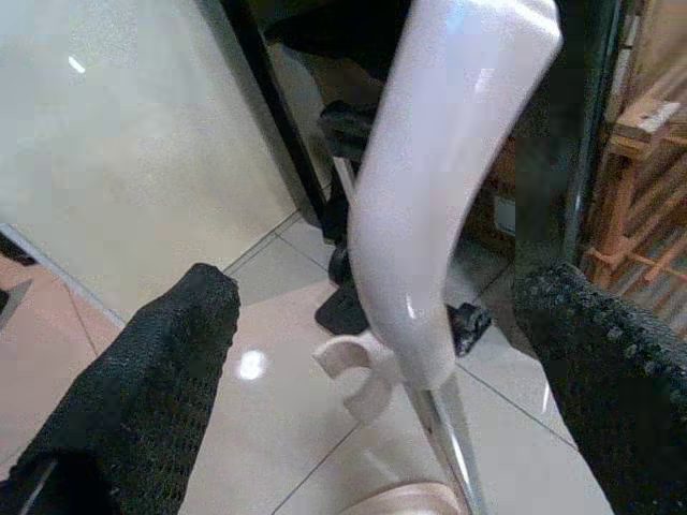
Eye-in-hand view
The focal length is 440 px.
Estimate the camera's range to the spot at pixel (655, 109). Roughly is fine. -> 0.44 m
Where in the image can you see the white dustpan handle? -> (440, 205)
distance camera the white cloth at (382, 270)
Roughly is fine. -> Can't see any white cloth
